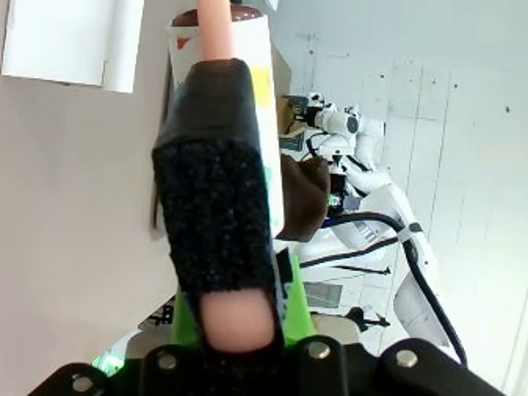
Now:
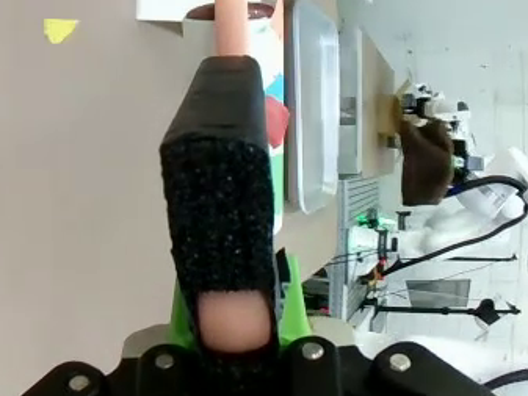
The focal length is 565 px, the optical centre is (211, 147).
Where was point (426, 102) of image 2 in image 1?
[318, 112]
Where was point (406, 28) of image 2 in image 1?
[311, 29]
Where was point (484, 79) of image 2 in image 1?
[381, 88]
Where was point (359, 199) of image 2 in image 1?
hidden
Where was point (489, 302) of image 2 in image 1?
[359, 311]
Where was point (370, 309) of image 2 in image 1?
hidden
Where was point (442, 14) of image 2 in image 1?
[349, 20]
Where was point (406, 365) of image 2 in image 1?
on the gripper
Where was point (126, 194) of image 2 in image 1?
out of view
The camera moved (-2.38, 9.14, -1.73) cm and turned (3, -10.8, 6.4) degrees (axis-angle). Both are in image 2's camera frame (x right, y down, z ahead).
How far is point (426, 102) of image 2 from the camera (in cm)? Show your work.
Same point in image 1: (318, 112)
Lens distortion: too large to triangulate
Estimated depth ≈ 237.8 cm
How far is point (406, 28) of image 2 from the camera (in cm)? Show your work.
Same point in image 1: (311, 29)
Lens distortion: too large to triangulate
Estimated depth ≈ 405.4 cm
